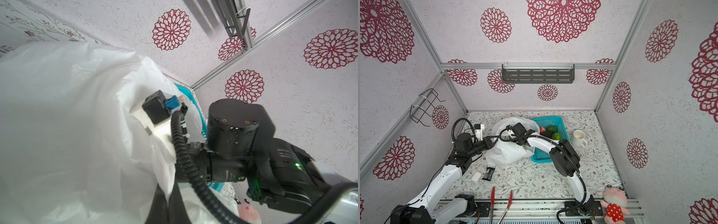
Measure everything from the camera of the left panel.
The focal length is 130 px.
1. When you look at this picture and think about how far things are from the camera, which would you say is nearer, point (273, 191) or the plush at (249, 214)?
1: point (273, 191)
2: the plush at (249, 214)
1
2. Work out which of point (311, 207) and point (289, 117) is closer to the camera.
1: point (311, 207)
2: point (289, 117)
1
3. Please tell me whether point (251, 169) or point (242, 113) is farther from the camera.
1: point (242, 113)
2: point (251, 169)
2
4. Given point (251, 170) and point (232, 12), return the one closer to the camera.
1: point (232, 12)
2: point (251, 170)
2
5. Using depth, how far is point (289, 117) from the plush at (249, 214)?
1: 0.121m
2: 0.061m
3: 0.242m
4: 0.481m
4
